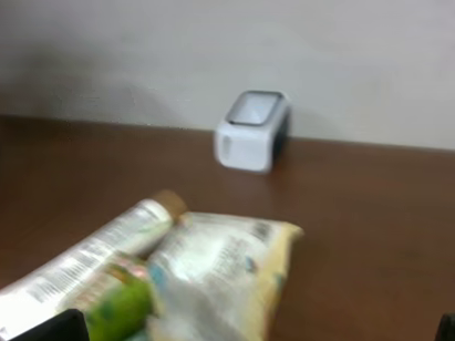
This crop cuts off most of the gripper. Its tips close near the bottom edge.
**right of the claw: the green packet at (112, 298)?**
Nope

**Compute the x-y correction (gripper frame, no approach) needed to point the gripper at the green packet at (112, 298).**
4.7 inches left, 4.8 inches down

